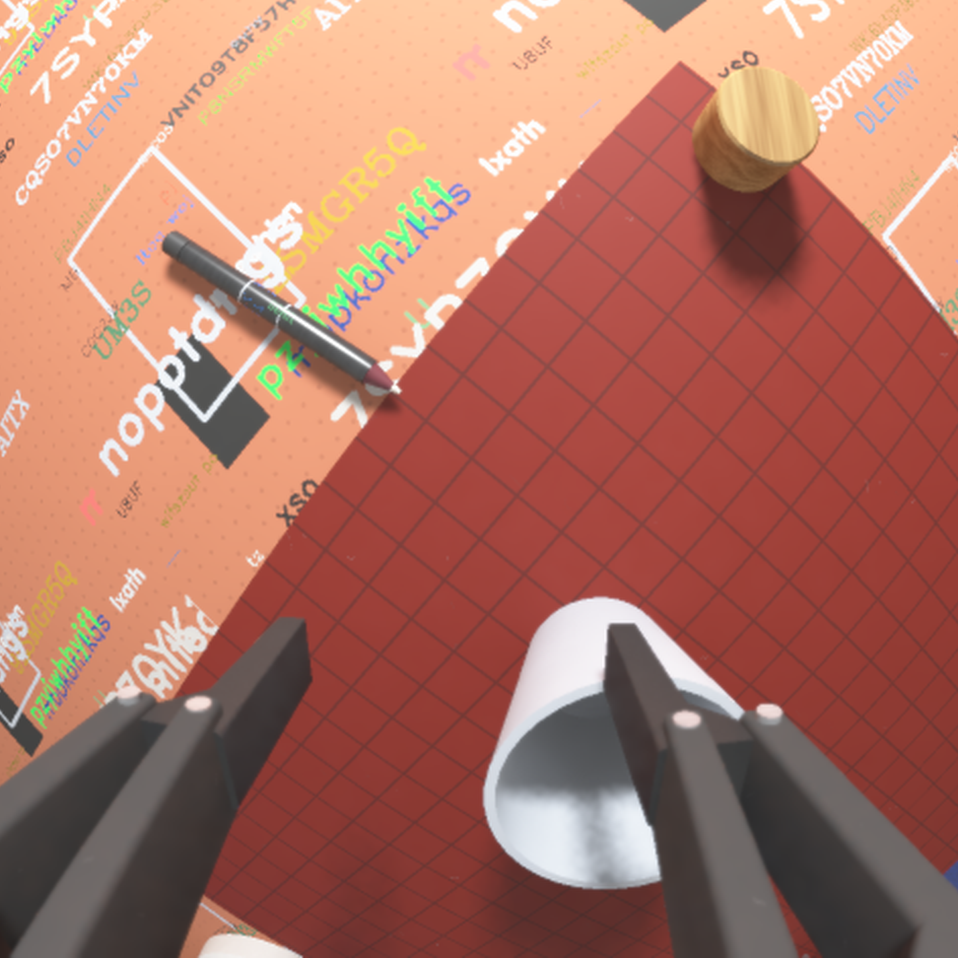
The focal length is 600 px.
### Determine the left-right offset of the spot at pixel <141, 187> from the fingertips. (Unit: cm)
left 14.3 cm

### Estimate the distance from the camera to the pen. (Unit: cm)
20.5 cm

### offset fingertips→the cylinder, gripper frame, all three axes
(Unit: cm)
right 9.5 cm; up 15.0 cm; forward 5.3 cm

